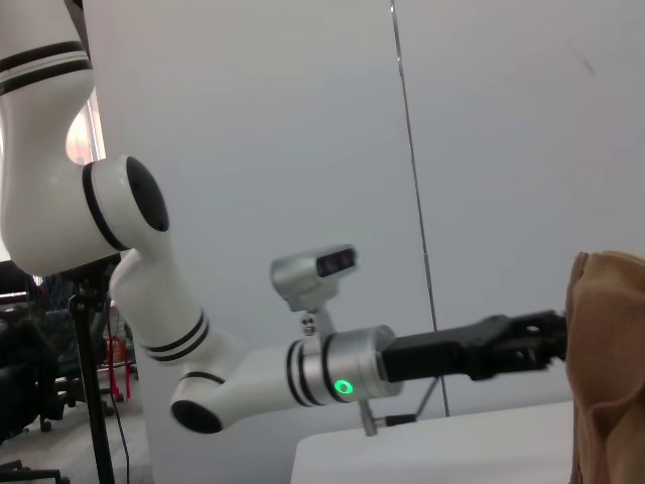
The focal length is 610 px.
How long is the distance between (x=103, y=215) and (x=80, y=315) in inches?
43.49

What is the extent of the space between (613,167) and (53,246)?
661 mm

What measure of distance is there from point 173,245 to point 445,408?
0.42 m

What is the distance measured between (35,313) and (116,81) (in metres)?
2.08

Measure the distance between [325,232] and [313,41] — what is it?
248mm

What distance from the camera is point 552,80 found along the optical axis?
0.78 meters

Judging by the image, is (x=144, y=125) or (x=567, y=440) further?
(x=144, y=125)

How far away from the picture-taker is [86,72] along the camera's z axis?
1.409ft

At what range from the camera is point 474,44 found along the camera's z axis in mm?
785

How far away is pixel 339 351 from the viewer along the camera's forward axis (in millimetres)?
507

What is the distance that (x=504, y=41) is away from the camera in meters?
0.78

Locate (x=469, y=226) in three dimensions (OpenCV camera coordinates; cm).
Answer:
(18.1, -2.2, 78.9)

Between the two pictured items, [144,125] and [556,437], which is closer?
[556,437]

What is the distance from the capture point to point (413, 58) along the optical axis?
788 millimetres

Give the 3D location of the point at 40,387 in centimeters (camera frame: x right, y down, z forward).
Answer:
(-120.3, 60.1, 256.9)

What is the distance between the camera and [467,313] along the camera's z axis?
791 mm

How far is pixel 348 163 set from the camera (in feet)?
2.61

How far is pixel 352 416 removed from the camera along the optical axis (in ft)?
2.66

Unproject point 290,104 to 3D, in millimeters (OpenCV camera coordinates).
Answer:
(-51, -182, 800)

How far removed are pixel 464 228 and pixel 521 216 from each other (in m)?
0.07

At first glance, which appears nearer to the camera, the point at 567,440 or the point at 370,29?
the point at 567,440
